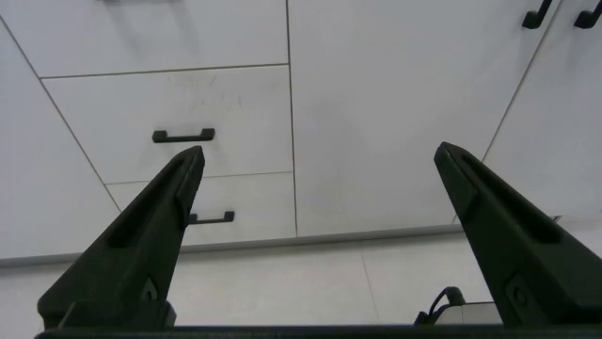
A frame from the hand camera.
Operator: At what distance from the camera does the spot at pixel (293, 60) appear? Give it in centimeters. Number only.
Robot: 46.6
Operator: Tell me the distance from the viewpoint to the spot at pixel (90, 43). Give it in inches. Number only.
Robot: 17.3
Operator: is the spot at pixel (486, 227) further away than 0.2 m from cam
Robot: Nope.
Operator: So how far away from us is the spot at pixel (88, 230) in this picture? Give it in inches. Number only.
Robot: 27.5
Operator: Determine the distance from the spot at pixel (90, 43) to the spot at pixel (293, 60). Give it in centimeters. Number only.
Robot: 29.2
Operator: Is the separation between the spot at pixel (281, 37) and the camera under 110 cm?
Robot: Yep.
